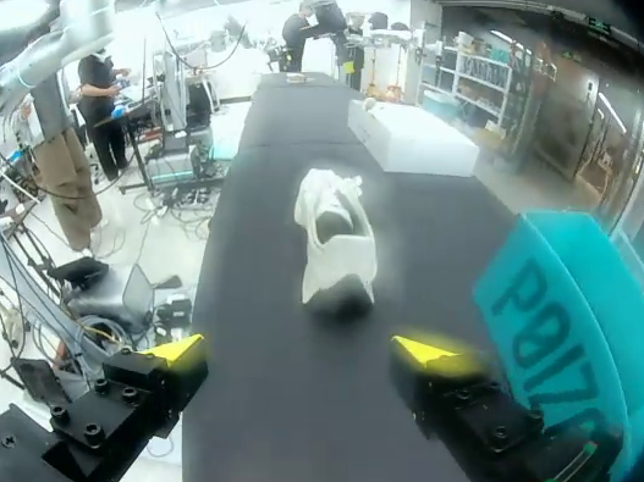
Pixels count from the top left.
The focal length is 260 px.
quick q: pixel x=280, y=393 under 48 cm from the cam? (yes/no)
Yes
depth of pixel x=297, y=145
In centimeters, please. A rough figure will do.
71 cm.
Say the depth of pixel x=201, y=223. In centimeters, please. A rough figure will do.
Depth: 161 cm.
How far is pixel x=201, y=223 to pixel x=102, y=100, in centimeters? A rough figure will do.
roughly 145 cm
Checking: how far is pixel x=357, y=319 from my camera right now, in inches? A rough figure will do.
Its depth is about 12 in.
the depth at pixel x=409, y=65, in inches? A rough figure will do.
It's roughly 154 in from the lens.
